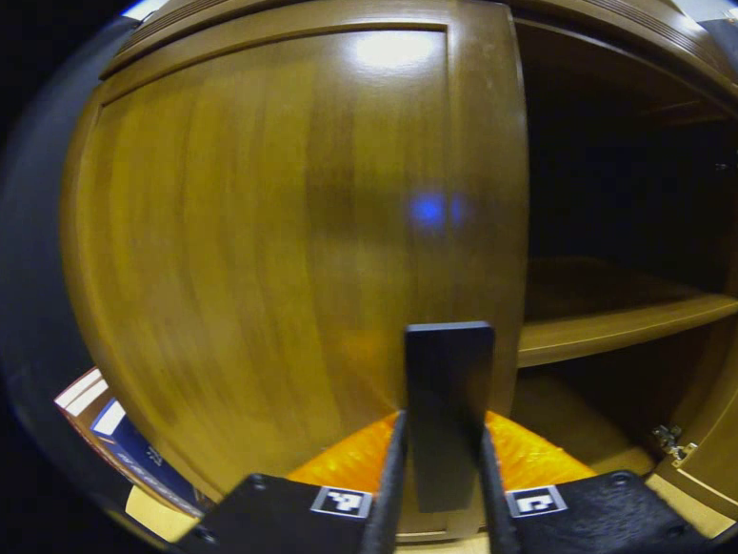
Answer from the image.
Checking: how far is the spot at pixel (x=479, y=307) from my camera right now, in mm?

Its depth is about 119 millimetres.

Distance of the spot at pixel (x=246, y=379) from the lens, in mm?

I'd say 136 millimetres.

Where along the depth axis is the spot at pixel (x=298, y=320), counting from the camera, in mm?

Roughly 126 millimetres.

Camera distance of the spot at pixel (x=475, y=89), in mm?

Depth: 98 millimetres.

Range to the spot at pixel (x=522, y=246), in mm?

The spot at pixel (x=522, y=246) sits about 112 millimetres away.

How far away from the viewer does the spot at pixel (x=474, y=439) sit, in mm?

I'd say 105 millimetres.

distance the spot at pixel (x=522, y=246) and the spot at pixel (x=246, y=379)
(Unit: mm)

About 145 millimetres apart.

